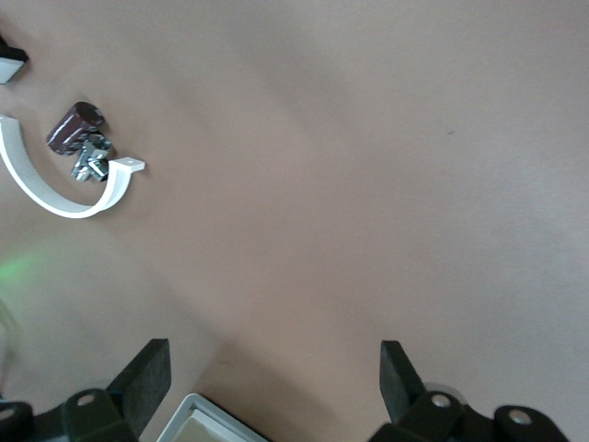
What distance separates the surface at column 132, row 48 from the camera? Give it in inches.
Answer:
13.3 inches.
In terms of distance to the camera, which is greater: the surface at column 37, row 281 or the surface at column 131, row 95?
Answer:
The surface at column 37, row 281.
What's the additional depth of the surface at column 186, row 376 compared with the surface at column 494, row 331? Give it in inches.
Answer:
6.0 inches.
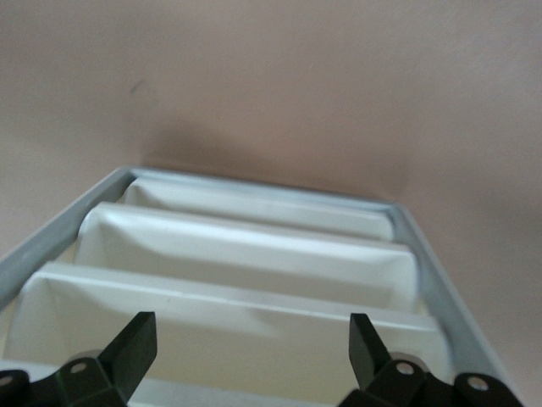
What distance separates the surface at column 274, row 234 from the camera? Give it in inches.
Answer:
10.0 inches.
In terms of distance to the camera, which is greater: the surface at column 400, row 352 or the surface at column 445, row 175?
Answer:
The surface at column 445, row 175.
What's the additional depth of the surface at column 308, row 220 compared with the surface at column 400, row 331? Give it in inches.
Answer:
5.0 inches.
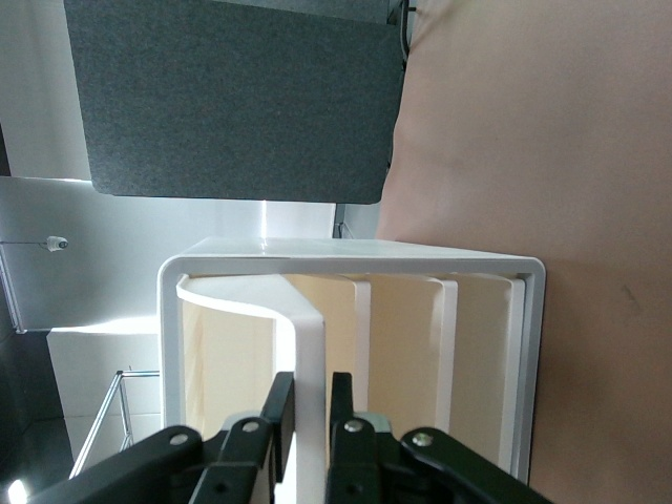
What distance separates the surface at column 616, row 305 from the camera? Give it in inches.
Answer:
10.3 inches.
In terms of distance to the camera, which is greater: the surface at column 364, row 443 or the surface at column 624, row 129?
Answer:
The surface at column 624, row 129.
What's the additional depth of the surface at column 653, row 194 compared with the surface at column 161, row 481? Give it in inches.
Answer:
5.4 inches.
